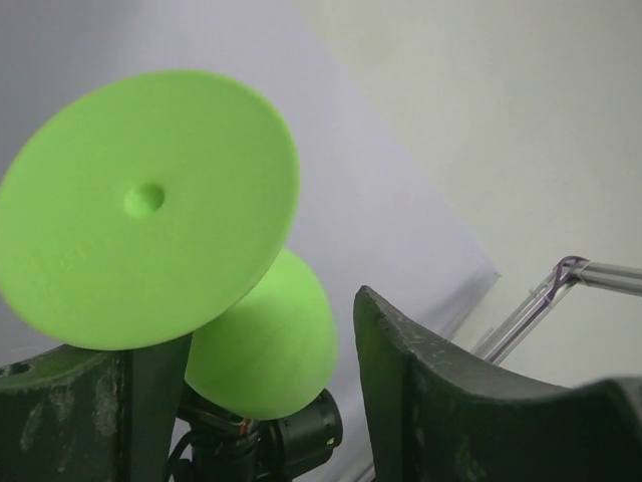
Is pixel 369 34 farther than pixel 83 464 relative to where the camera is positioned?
Yes

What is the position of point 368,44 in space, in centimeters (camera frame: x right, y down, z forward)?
(8.4, -35.3, 78.7)

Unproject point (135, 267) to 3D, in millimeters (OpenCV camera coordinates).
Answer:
(-40, 6, 90)

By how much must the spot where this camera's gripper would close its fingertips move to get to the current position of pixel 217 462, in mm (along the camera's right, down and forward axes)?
(-60, 146, 165)

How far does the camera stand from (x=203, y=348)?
0.17m

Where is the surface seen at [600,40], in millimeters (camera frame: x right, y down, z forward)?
(583, -419, 943)

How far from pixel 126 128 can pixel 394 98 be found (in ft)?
2.51

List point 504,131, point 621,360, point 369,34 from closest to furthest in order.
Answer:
1. point 369,34
2. point 504,131
3. point 621,360

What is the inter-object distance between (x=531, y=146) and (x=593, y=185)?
0.18 meters

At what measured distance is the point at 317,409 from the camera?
0.37 meters

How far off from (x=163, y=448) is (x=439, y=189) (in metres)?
0.80

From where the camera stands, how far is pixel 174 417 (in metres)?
0.12

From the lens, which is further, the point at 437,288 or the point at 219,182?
the point at 437,288

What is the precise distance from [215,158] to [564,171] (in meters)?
1.01

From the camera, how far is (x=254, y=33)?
2.236ft

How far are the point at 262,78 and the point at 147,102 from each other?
0.63 metres

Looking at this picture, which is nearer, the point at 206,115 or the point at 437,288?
the point at 206,115

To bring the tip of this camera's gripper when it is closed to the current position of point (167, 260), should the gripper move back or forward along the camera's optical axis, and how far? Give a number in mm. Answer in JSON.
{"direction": "back", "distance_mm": 59}

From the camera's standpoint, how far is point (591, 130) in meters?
0.96

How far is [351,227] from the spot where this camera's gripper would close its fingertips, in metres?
0.62

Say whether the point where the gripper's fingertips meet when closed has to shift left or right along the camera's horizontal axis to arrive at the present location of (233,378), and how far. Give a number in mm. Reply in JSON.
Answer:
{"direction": "left", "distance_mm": 20}

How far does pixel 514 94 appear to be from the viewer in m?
0.89

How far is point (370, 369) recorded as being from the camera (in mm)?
118

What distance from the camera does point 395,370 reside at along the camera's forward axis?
0.09 meters

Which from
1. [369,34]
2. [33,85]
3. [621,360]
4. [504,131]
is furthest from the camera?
[621,360]

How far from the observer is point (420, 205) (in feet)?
2.64
